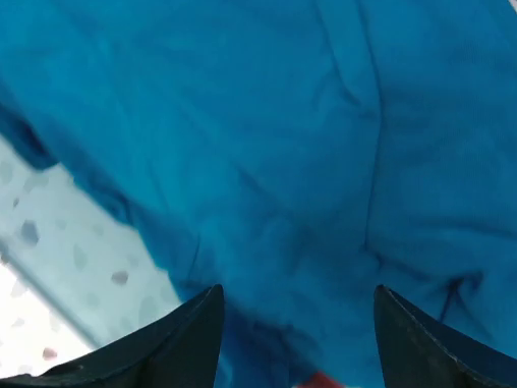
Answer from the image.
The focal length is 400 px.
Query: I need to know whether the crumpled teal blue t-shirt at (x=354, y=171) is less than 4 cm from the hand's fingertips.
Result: No
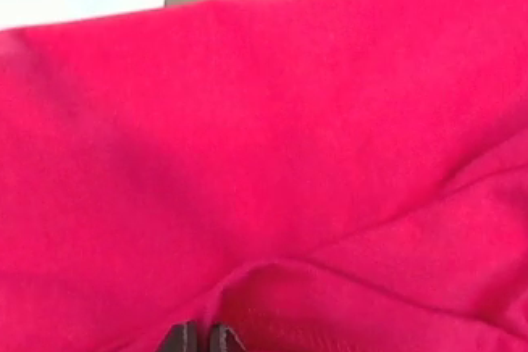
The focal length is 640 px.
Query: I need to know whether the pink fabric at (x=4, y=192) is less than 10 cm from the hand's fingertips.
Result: Yes
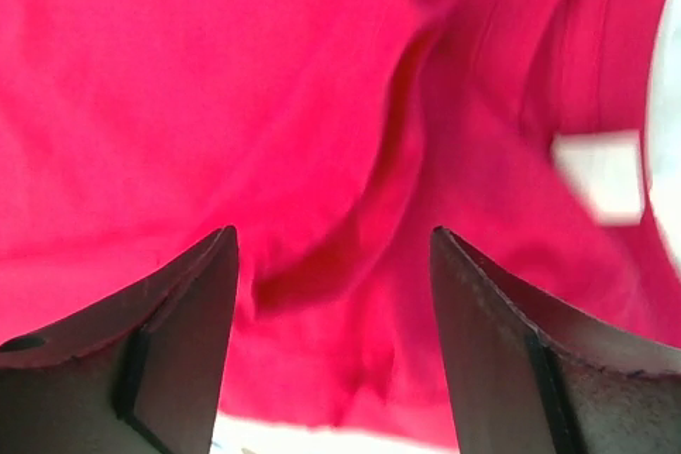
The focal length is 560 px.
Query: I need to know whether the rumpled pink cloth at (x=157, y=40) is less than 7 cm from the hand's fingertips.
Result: No
